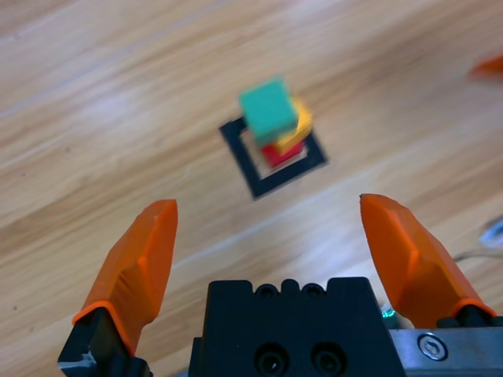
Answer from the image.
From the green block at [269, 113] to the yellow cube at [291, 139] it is 2.0 inches.
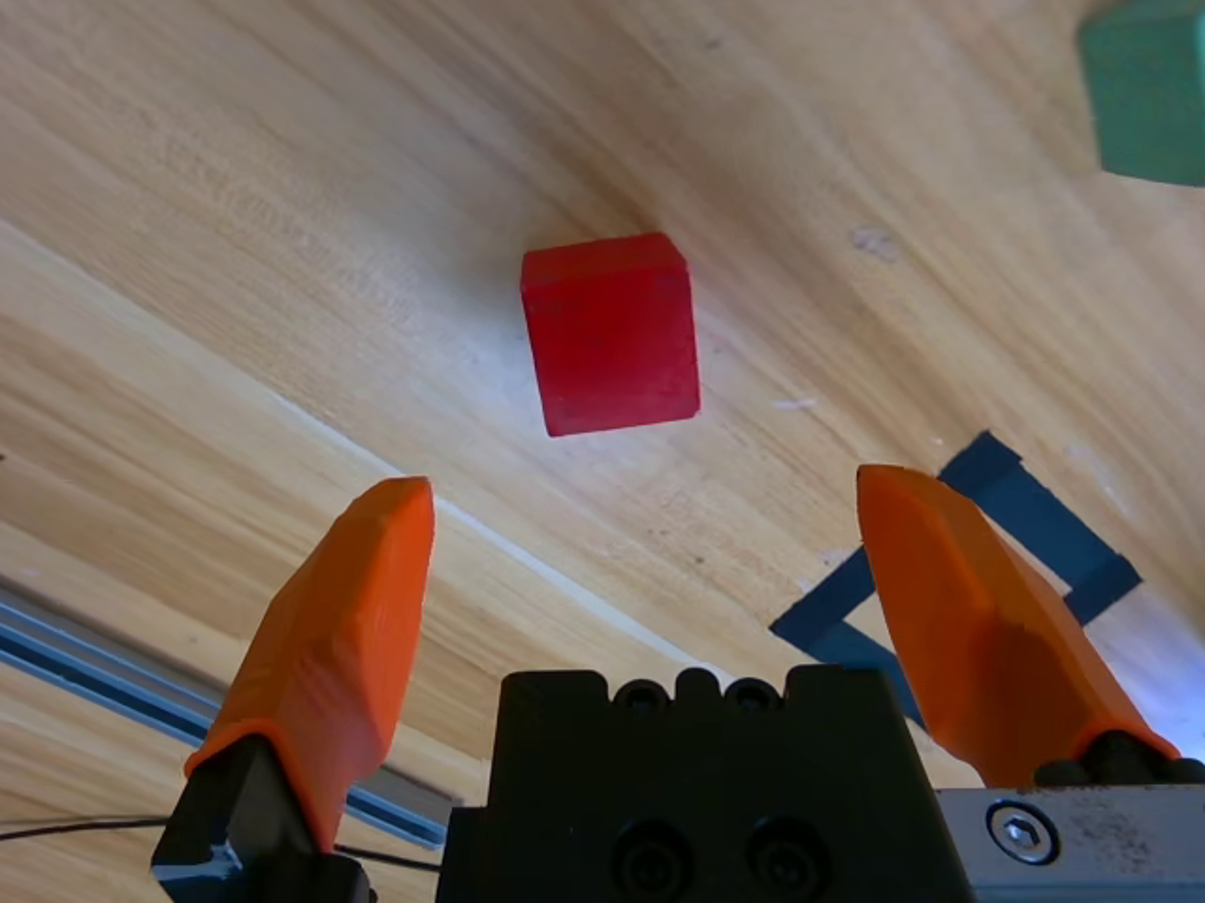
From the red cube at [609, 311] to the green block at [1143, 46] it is 5.6 inches.
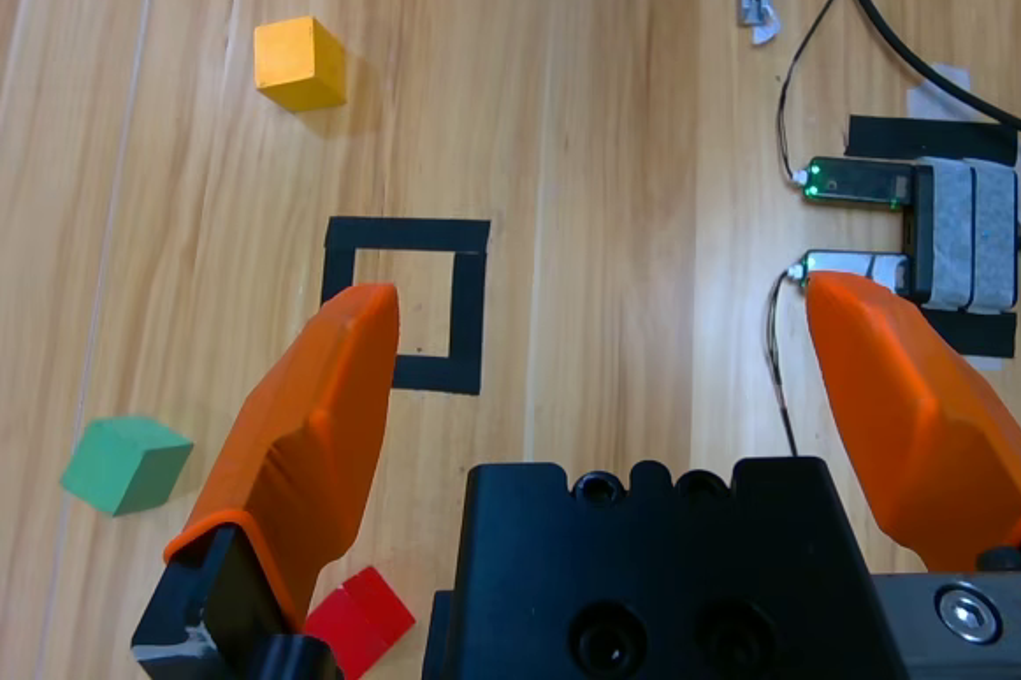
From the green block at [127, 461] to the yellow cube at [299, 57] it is 9.7 inches.
